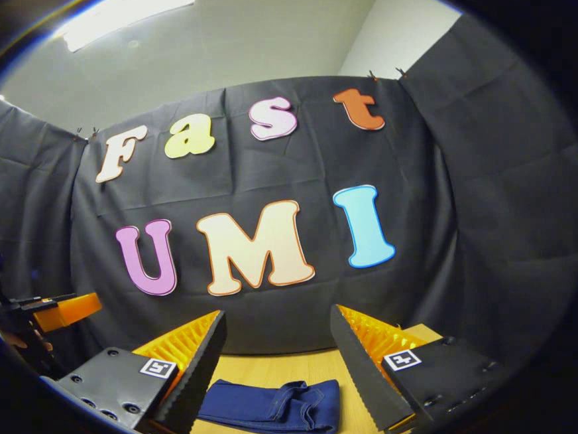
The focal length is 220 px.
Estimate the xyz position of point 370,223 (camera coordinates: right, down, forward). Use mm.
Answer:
(290, 25, 714)

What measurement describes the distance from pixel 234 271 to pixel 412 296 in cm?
67.2

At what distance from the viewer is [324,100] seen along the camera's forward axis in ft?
2.905

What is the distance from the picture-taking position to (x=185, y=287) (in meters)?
0.646

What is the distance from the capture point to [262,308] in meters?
0.646

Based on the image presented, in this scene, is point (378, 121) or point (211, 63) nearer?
point (378, 121)

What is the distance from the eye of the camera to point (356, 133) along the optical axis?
2.701 ft

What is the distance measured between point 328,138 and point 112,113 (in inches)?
97.54

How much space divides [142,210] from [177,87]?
2009 millimetres

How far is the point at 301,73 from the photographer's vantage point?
2161 mm

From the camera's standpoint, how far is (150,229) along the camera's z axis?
67.6cm

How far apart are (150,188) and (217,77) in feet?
6.573

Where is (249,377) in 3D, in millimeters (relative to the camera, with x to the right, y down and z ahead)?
(-125, 632, 524)

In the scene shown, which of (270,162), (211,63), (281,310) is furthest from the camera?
(211,63)

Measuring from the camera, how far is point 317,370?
0.539 metres

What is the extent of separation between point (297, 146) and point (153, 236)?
2.223 feet

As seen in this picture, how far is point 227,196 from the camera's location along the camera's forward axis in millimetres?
735

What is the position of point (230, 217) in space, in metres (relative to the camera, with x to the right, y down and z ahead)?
(-0.201, 0.004, 0.710)

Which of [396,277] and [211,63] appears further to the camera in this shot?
[211,63]

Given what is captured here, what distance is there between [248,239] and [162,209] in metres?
0.363

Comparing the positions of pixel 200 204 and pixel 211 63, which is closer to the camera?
pixel 200 204

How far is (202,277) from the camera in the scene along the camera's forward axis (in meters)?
0.657

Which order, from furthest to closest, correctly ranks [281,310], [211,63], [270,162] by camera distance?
[211,63], [270,162], [281,310]
